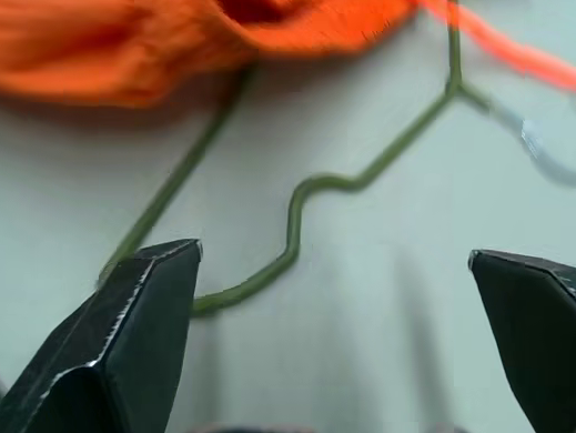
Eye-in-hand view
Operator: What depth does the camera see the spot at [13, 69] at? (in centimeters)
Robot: 12.2cm
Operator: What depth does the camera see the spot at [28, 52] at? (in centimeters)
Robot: 12.1cm
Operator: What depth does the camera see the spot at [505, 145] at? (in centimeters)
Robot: 19.3cm
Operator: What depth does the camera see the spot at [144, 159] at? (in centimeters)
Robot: 14.1cm
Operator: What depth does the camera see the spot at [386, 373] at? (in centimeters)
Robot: 14.2cm
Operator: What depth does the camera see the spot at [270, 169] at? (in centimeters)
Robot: 15.3cm
